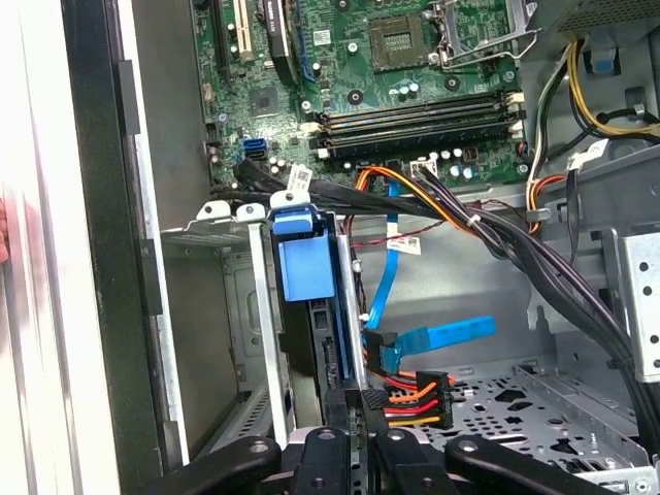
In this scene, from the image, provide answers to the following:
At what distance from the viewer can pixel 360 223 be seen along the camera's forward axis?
33.0cm

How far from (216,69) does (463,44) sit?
19.3 centimetres

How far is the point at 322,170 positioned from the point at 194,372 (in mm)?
171

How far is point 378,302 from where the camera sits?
264 millimetres

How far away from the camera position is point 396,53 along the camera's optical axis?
0.32 m

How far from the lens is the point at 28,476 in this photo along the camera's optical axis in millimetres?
347

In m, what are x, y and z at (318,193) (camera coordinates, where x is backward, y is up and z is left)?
(-0.251, 0.036, 0.006)

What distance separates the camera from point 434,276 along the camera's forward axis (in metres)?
0.33

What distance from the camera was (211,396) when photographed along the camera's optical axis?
255 millimetres

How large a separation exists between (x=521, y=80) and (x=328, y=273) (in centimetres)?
25.3

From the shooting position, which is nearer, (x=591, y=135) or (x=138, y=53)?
(x=138, y=53)

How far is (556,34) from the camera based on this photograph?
0.28m

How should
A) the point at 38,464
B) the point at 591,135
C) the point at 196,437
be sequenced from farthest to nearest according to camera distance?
1. the point at 38,464
2. the point at 591,135
3. the point at 196,437

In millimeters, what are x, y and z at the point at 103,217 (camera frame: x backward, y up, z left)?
(-164, 14, 90)

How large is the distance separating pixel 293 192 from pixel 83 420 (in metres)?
0.31

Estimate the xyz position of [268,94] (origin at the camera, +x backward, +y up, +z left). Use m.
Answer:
(-0.319, 0.123, 0.046)

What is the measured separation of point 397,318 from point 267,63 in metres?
0.23

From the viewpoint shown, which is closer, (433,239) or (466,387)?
(466,387)

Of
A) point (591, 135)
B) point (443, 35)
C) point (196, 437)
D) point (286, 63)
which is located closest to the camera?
point (196, 437)

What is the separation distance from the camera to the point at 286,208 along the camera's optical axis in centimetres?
17.8

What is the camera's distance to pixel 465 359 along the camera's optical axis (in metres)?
0.33

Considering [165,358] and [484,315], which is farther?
[484,315]

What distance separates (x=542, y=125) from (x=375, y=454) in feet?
0.95
